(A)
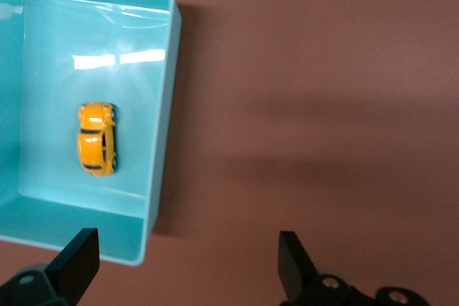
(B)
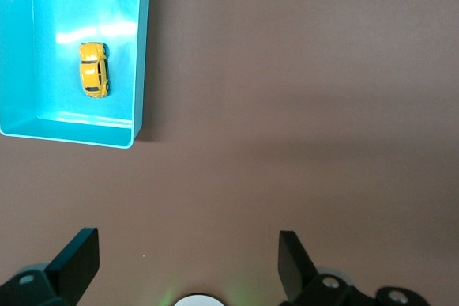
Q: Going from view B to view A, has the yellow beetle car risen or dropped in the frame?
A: dropped
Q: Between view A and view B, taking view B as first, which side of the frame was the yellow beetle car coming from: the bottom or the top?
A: the top
